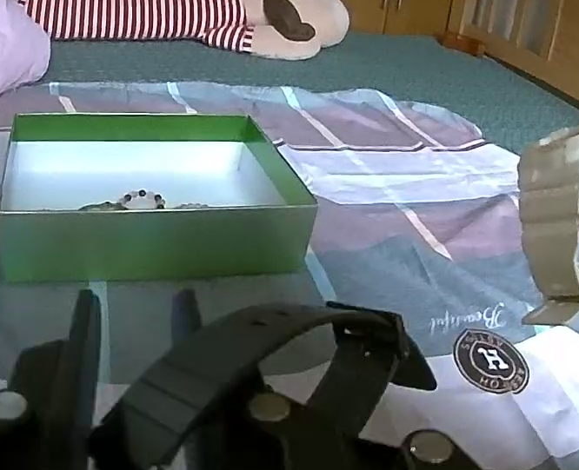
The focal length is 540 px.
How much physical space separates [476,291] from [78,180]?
440 millimetres

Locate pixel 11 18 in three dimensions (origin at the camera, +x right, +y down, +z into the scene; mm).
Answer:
(-415, -333, 689)

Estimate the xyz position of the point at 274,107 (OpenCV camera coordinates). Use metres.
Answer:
(-0.022, -0.209, 0.866)

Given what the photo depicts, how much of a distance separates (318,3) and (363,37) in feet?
1.05

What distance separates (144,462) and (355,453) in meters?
0.03

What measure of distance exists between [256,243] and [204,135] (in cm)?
20.0

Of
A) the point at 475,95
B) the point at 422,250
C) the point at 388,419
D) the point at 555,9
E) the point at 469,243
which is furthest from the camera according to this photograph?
the point at 555,9

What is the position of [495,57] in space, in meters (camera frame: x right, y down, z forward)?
(0.731, -0.556, 1.656)

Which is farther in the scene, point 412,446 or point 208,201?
point 208,201

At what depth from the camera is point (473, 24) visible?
5.693 ft

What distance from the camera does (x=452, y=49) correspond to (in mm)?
1666

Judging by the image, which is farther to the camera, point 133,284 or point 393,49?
point 393,49

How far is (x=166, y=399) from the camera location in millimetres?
86

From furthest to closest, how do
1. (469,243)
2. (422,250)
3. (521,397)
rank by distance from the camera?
(469,243), (422,250), (521,397)

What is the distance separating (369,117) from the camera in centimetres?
89.8

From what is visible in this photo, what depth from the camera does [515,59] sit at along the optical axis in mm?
1566

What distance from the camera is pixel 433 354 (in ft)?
1.48

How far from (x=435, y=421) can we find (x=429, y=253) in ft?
0.72

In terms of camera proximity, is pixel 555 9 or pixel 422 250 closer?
pixel 422 250

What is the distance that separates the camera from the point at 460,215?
0.67 metres

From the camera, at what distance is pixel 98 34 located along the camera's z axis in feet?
3.36

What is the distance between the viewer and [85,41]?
100.6 cm

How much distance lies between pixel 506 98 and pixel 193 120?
3.183ft
